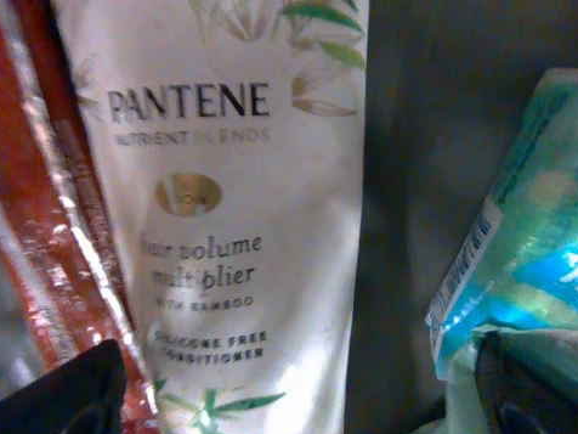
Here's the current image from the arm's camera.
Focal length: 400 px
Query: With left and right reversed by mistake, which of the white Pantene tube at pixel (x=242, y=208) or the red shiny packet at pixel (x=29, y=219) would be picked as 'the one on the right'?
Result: the red shiny packet
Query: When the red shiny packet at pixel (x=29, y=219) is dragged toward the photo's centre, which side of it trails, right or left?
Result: left
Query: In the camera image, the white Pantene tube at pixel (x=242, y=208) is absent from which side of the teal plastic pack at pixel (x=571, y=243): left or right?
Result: right
